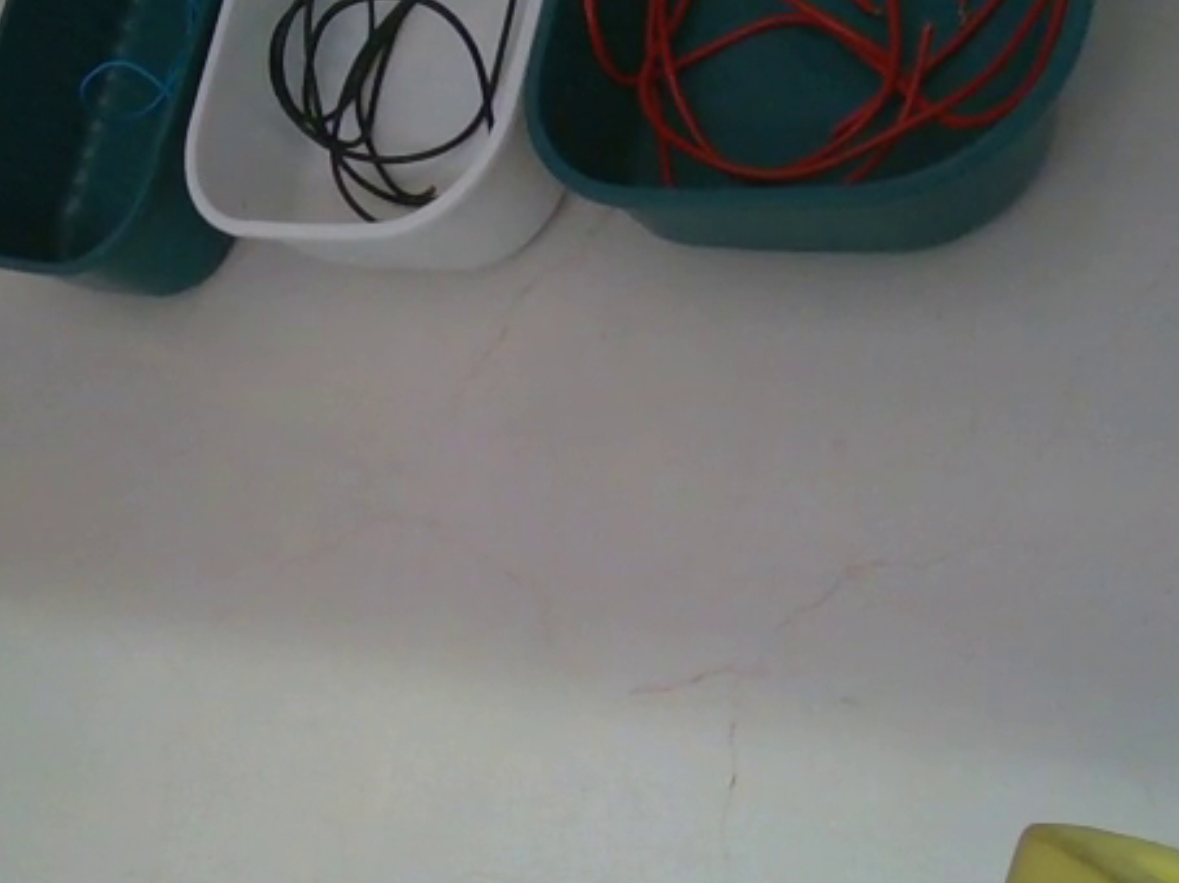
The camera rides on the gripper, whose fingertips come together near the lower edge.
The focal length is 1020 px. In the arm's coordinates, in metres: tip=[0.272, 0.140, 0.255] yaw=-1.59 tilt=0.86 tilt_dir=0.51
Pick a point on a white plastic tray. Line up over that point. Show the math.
White plastic tray: at (260, 180)
Going straight down, the gripper lands at: (909, 803)
Offset right in the picture ≈ -0.241 m
Offset up in the picture ≈ 0.260 m
Picture right, in the arm's axes = (cos(yaw), sin(yaw)) = (cos(-1.59), sin(-1.59)) = (-0.019, -1.000)
Picture up, in the arm's axes = (-sin(yaw), cos(yaw)) = (1.000, -0.019)
Move = offset right × picture right + offset up × picture up = -0.241 × (-0.019, -1.000) + 0.260 × (1.000, -0.019) = (0.265, 0.236) m
Goal = tip + move = (0.272, 0.140) + (0.265, 0.236) = (0.537, 0.376) m
Length of the move = √(0.265² + 0.236²) = 0.355 m
Lined up to begin with (within 0.02 m)? 0.355 ≥ 0.02, so no
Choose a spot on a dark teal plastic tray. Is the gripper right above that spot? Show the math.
Dark teal plastic tray: at (767, 97)
Going straight down, the gripper lands at: (909, 803)
Offset right in the picture ≈ -0.025 m
Offset up in the picture ≈ 0.241 m
Picture right, in the arm's axes = (cos(yaw), sin(yaw)) = (cos(-1.59), sin(-1.59)) = (-0.019, -1.000)
Picture up, in the arm's axes = (-sin(yaw), cos(yaw)) = (1.000, -0.019)
Move = offset right × picture right + offset up × picture up = -0.025 × (-0.019, -1.000) + 0.241 × (1.000, -0.019) = (0.241, 0.020) m
Goal = tip + move = (0.272, 0.140) + (0.241, 0.020) = (0.513, 0.160) m
Length of the move = √(0.241² + 0.020²) = 0.242 m
Lined up (within 0.02 m)? 0.242 ≥ 0.02, so no
